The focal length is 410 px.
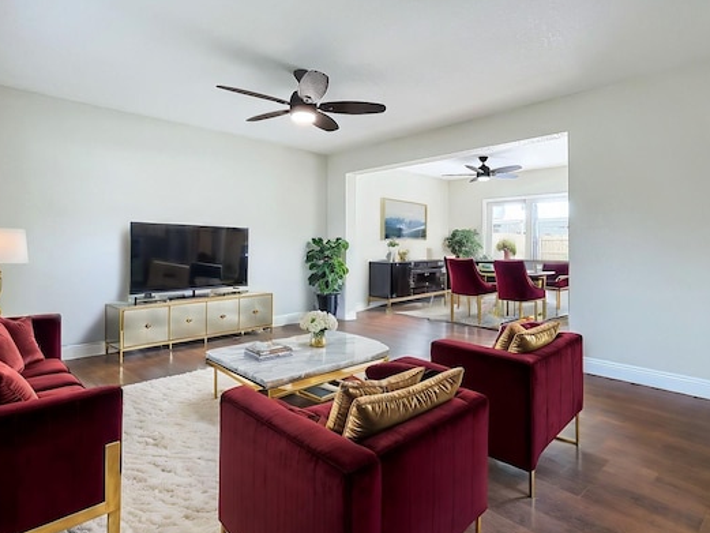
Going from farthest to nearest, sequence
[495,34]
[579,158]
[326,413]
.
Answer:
[579,158] > [495,34] > [326,413]

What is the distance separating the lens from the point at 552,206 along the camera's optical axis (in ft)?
27.3

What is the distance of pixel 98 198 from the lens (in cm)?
479

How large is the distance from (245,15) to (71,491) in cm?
278

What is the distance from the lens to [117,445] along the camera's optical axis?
66.8 inches

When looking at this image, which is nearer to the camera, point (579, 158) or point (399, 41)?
point (399, 41)

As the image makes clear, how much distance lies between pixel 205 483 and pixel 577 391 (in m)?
2.19

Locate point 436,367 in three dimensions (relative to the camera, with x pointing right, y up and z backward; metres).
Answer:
(0.38, -0.46, -1.84)

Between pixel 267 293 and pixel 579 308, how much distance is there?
391 cm

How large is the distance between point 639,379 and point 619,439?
1332mm

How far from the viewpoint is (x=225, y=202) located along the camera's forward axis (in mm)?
5759

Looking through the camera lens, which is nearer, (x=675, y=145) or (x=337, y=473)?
(x=337, y=473)

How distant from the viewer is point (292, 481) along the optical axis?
1.18 m

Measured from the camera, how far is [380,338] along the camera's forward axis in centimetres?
533

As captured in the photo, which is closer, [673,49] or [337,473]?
[337,473]

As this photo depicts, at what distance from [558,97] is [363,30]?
2307 mm

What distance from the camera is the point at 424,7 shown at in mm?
2569

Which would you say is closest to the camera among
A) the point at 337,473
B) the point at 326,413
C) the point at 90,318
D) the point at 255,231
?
the point at 337,473

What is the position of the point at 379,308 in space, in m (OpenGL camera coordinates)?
(0.50, -0.82, -7.82)

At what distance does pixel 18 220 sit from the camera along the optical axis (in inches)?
170

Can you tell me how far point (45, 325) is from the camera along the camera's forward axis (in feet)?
10.1

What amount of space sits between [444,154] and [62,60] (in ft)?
13.0

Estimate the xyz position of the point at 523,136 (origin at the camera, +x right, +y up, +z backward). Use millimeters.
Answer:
(1864, 1420, -4323)
